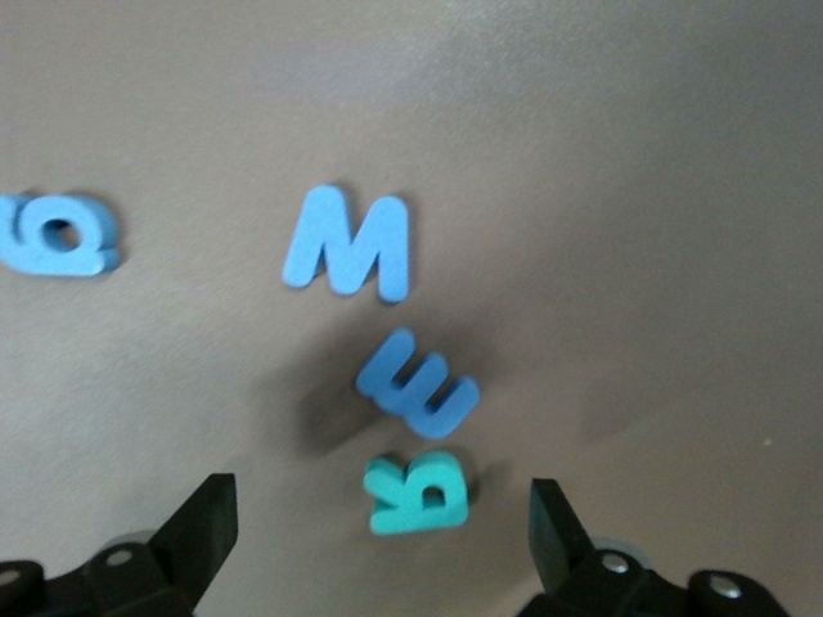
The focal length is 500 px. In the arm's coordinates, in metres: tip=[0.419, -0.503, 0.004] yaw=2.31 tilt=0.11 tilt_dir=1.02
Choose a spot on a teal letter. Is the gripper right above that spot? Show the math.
Teal letter: at (416, 494)
Where the gripper would land: (384, 496)
Offset right in the picture ≈ 0.011 m
Offset up in the picture ≈ 0.000 m
Picture right, in the arm's axes = (cos(yaw), sin(yaw)) = (cos(2.31), sin(2.31)) = (-0.674, 0.739)
Picture up, in the arm's axes = (-sin(yaw), cos(yaw)) = (-0.739, -0.674)
Move = offset right · picture right + offset up · picture up = 0.011 · (-0.674, 0.739) + 0.000 · (-0.739, -0.674) = (-0.007, 0.008) m
New position = tip + move = (0.419, -0.503) + (-0.007, 0.008) = (0.412, -0.495) m
Length of the move = √((-0.007)² + 0.008²) = 0.011 m
Lined up (within 0.02 m)? 0.011 < 0.02, so yes
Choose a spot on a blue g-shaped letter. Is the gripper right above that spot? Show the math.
Blue g-shaped letter: at (54, 235)
Where the gripper would land: (384, 496)
Offset right in the picture ≈ -0.097 m
Offset up in the picture ≈ 0.090 m
Picture right, in the arm's axes = (cos(yaw), sin(yaw)) = (cos(2.31), sin(2.31)) = (-0.674, 0.739)
Picture up, in the arm's axes = (-sin(yaw), cos(yaw)) = (-0.739, -0.674)
Move = offset right · picture right + offset up · picture up = -0.097 · (-0.674, 0.739) + 0.090 · (-0.739, -0.674) = (-0.001, -0.132) m
New position = tip + move = (0.419, -0.503) + (-0.001, -0.132) = (0.418, -0.635) m
Length of the move = √((-0.001)² + (-0.132)²) = 0.132 m
Lined up (within 0.02 m)? 0.132 ≥ 0.02, so no
